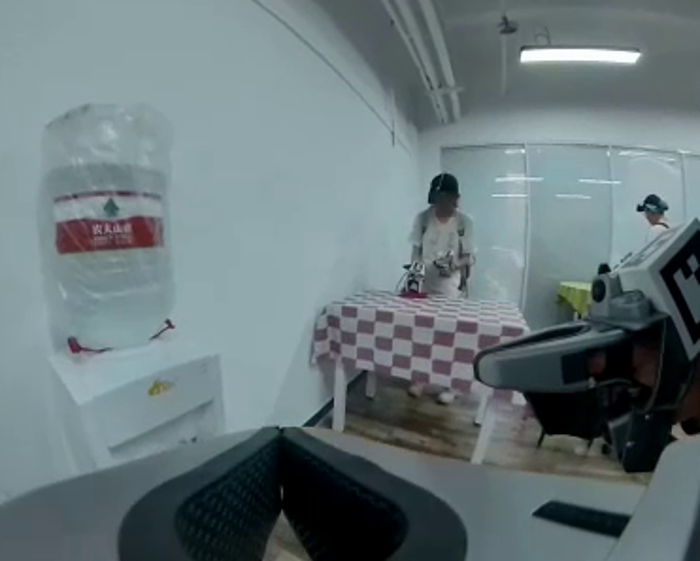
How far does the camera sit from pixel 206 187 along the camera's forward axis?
791mm

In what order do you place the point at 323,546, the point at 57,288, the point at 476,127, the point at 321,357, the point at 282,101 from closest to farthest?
the point at 323,546 → the point at 57,288 → the point at 282,101 → the point at 321,357 → the point at 476,127

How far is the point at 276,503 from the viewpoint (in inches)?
3.43

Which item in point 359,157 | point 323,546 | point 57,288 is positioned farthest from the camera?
point 359,157

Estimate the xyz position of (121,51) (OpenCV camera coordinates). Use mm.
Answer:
(-544, -618, 472)

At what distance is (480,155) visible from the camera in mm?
3522

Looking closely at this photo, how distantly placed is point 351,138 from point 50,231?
1.762 m

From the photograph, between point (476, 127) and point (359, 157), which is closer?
point (359, 157)

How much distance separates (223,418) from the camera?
0.553m

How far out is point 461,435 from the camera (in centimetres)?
153.4

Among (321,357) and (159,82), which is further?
(321,357)

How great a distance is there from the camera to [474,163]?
355.8cm

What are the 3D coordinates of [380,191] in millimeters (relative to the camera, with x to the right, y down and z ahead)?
(252, -701, 2268)

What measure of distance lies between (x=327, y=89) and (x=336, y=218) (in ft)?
2.449

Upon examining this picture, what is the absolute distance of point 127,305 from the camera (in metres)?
0.397

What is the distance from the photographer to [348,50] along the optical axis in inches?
68.64

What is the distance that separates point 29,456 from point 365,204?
81.87 inches

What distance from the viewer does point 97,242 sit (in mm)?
334

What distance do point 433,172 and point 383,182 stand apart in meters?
1.717

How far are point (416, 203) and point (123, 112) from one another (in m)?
3.422

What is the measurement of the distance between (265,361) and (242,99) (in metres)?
1.035

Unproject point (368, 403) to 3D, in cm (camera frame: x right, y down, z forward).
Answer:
(14.8, 81.6, 184.7)

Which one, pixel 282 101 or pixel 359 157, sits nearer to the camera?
pixel 282 101
